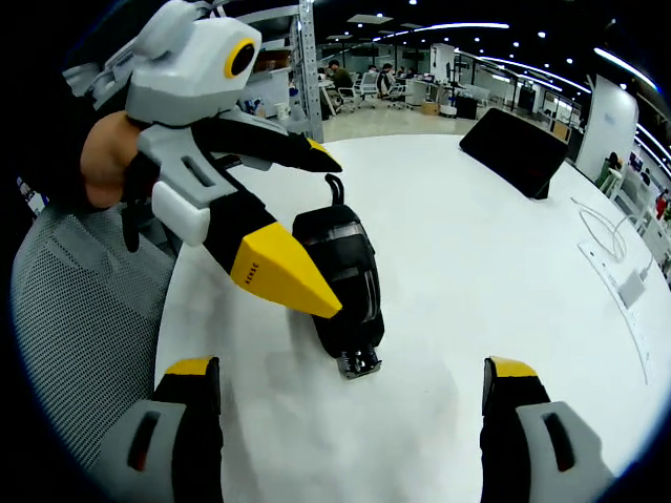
From where this photo was taken, how far away is pixel [219, 305]? Tell me briefly.
Close to 7.7 in.
Quick one: pixel [422, 118] nearer the lens than the tape measure at [341, 267]?
No
Is the camera more than 2 in away from pixel [437, 410]?
Yes
How far apart are pixel [437, 410] and the tape measure at [341, 267] in real space, point to point? Tell me briefly.
Straight line: 4.9 in.
Camera-wise, pixel [334, 142] or pixel [329, 374], which is closer? Tell me briefly.
Pretty sure it's pixel [329, 374].
